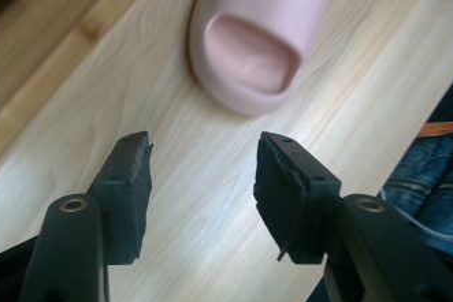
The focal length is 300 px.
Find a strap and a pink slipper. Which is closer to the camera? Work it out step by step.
Strap: pixel (437, 129), depth: about 35.7 cm
Pink slipper: pixel (252, 36), depth: about 24.5 cm
Depths: 24.5 < 35.7
Closer to the camera: pink slipper
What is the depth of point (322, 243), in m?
0.08
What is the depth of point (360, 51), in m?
0.30
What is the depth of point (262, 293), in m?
0.28
